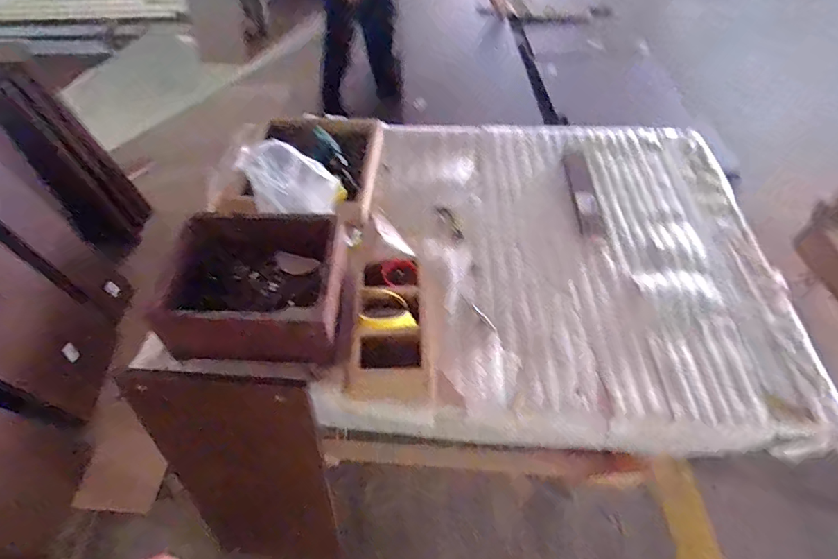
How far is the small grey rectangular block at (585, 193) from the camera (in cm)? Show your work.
Edge pixels: (572, 150), (594, 235)
Physical size ≈ 21.3 cm
Size in pixels = √((594 − 572)² + (235 − 150)²) = 88 px
Focal length ≈ 470 px
Distance = focal length × physical size / size in pixels = 470 × 21.3 / 88 = 113.8 cm
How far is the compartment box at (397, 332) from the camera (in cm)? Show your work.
Edge pixels: (394, 258), (389, 401)
Physical size ≈ 27.0 cm
Size in pixels = √((394 − 389)² + (401 − 258)²) = 143 px
Distance = focal length × physical size / size in pixels = 470 × 27.0 / 143 = 88.7 cm
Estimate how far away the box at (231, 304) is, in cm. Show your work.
Edge pixels: (158, 287), (342, 287)
Physical size ≈ 36.0 cm
Size in pixels = 342 − 158 = 184 px
Distance = focal length × physical size / size in pixels = 470 × 36.0 / 184 = 92.0 cm
